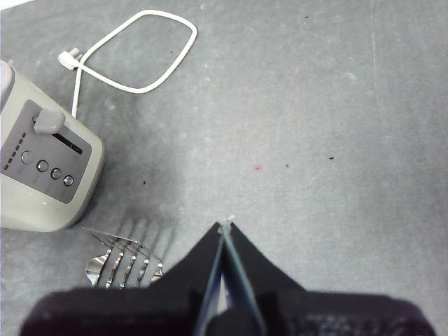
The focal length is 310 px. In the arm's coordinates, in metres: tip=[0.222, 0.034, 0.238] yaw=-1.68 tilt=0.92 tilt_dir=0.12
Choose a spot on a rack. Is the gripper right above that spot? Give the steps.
Rack: pixel (122, 260)
Where the gripper would land: (289, 298)
Error right in the picture ≈ -0.200 m
Error up in the picture ≈ 0.050 m
Picture right, in the arm's axes = (cos(yaw), sin(yaw)) = (cos(-1.68), sin(-1.68)) = (-0.109, -0.994)
Picture up, in the arm's axes = (-sin(yaw), cos(yaw)) = (0.994, -0.109)
Move = error right * picture right + error up * picture up = -0.200 * (-0.109, -0.994) + 0.050 * (0.994, -0.109) = (0.072, 0.193) m
Goal = tip + move = (0.222, 0.034) + (0.072, 0.193) = (0.294, 0.227) m
Length of the move = sqrt(0.072^2 + 0.193^2) = 0.206 m
Lined up (within 0.02 m)? 0.206 >= 0.02, so no
